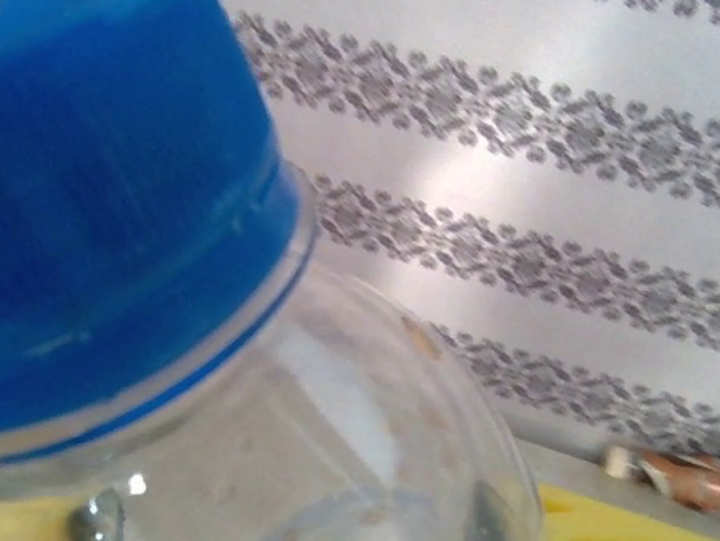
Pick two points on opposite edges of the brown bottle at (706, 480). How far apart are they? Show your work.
Physical size ≈ 5.2 cm
Edge pixels: (700, 509), (712, 457)
Size in the image = √((712 - 700)² + (509 - 457)²) = 53 px
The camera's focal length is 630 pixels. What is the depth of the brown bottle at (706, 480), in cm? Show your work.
Distance from the camera = focal length × physical size / size in the image = 630 × 5.2 / 53 = 61.8 cm
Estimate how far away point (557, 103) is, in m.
0.516
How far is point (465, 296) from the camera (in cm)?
63.8
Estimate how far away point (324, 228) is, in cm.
64.8
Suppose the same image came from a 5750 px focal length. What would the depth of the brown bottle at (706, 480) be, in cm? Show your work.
Distance from the camera = focal length × physical size / size in the image = 5750 × 5.2 / 53 = 564.2 cm
